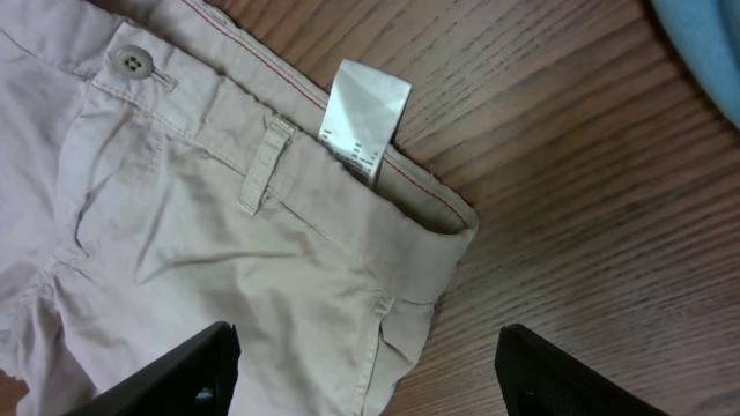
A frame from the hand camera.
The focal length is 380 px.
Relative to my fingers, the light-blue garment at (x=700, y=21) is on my right.
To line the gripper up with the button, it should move 0.121 m to the left and 0.061 m up.
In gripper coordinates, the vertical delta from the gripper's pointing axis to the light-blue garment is 0.075 m up.
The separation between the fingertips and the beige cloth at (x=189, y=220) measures 0.154 m.
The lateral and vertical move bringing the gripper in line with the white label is 0.000 m to the right and 0.044 m up.
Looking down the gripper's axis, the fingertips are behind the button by 0.132 m.
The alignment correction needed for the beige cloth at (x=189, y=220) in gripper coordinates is 0.100 m to the left and 0.023 m down.
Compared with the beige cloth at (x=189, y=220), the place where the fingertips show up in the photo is lower.
